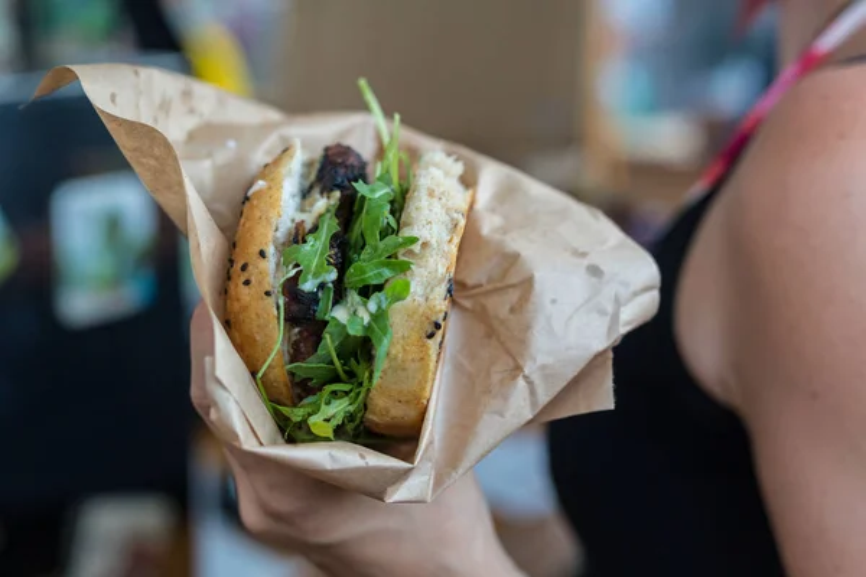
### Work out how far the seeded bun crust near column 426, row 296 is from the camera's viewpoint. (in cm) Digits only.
46

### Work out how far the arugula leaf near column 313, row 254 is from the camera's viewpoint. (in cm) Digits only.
45

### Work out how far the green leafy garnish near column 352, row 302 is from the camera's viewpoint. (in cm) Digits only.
46

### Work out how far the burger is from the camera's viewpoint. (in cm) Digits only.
46

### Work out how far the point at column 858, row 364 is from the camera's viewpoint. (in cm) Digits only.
46

